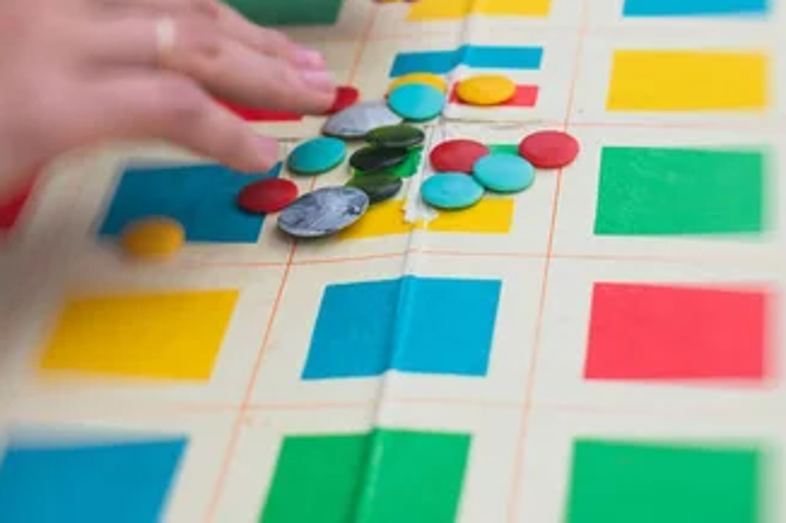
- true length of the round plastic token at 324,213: 0.020 m.
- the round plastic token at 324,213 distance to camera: 0.515 m.
